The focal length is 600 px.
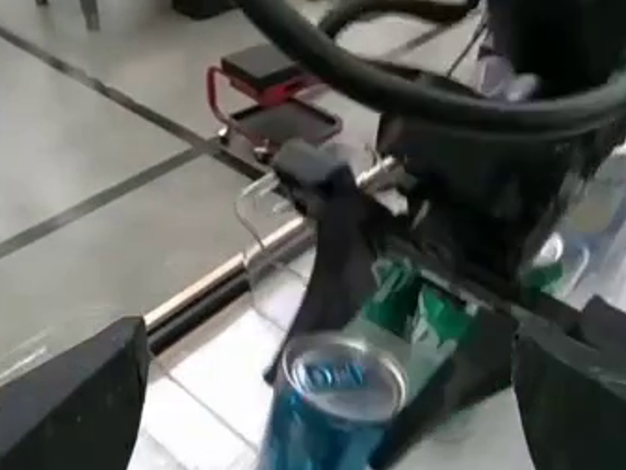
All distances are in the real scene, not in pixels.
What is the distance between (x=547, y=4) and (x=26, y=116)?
9.142 ft

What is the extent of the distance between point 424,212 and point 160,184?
208.5cm

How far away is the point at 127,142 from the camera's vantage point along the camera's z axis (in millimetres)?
2469

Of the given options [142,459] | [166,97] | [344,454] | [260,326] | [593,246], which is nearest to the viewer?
[344,454]

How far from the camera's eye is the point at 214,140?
2.499m

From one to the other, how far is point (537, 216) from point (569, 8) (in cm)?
7.1

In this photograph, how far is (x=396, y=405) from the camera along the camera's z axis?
0.757ft

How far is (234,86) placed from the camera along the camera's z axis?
2.312 metres

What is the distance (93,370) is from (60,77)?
3.184 m

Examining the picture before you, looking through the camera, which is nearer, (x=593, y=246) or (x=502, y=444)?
(x=502, y=444)

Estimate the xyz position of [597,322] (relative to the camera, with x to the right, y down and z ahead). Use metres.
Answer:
(0.097, 0.030, 0.212)

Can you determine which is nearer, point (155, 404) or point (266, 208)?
point (155, 404)

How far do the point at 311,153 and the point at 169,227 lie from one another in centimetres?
183.4

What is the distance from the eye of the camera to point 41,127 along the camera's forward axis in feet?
8.323

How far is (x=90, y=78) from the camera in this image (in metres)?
2.915

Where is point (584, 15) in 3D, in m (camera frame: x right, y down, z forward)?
(0.092, -0.075, 0.211)

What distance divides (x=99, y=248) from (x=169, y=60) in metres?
1.510

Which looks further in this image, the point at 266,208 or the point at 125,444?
the point at 266,208

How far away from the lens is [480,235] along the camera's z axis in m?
0.237

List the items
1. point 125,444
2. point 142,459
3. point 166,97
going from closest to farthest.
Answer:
point 125,444 → point 142,459 → point 166,97

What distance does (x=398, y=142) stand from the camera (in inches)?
8.87

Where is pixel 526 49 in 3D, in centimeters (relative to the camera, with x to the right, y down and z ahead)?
(8.0, -7.0, 23.2)

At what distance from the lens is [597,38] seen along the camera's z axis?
0.724 feet
